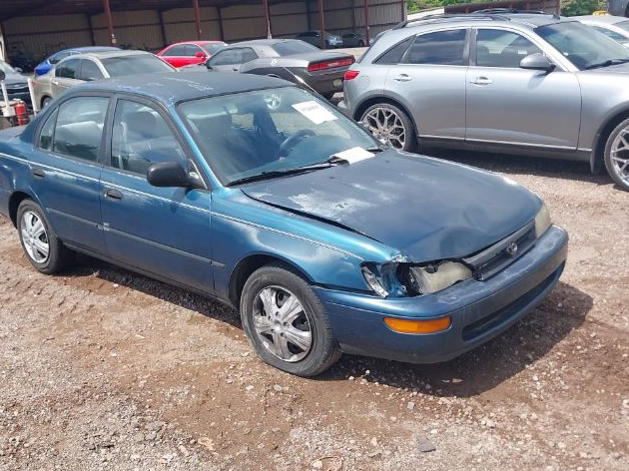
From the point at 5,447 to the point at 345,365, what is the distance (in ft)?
6.22

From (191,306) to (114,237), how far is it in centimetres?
75

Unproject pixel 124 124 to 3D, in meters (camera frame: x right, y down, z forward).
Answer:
(-1.33, -0.78, 4.65)

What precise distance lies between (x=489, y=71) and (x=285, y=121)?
12.2 ft

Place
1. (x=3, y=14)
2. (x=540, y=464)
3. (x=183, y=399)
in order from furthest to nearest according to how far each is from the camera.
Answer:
(x=3, y=14) → (x=183, y=399) → (x=540, y=464)

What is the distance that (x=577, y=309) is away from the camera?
448 cm

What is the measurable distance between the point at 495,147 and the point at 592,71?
1.22m

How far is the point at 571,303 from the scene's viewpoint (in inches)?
180

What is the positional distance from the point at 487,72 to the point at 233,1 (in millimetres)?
36904

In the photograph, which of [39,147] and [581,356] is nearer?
[581,356]

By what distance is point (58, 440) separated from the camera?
3392mm

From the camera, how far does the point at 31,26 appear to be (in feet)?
118

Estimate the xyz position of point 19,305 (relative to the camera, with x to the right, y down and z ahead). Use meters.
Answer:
(-2.29, 0.55, 5.10)

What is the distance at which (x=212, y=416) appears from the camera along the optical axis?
3538 millimetres

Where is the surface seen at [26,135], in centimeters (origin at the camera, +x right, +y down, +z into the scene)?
(-240, -84, 550)

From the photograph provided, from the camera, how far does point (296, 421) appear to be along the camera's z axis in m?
3.45

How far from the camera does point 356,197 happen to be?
12.9 feet

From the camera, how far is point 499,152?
25.2 ft

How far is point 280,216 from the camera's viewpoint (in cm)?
376

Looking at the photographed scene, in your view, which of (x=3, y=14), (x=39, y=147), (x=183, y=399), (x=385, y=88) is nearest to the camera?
(x=183, y=399)

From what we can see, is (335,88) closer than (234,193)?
No

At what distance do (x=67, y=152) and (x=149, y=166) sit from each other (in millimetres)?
1034

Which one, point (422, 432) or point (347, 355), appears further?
point (347, 355)
